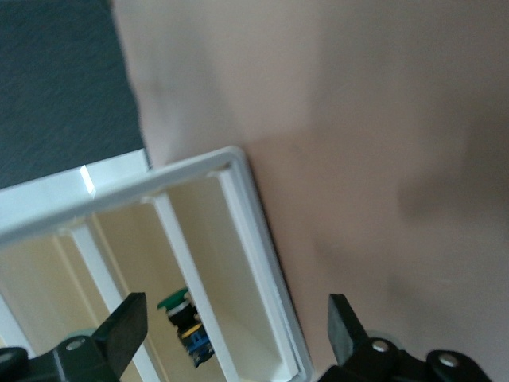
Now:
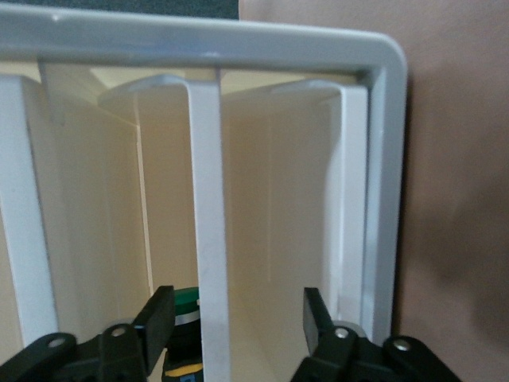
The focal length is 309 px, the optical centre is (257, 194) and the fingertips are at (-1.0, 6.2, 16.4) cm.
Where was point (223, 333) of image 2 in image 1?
[209, 309]
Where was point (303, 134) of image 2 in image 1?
[210, 189]
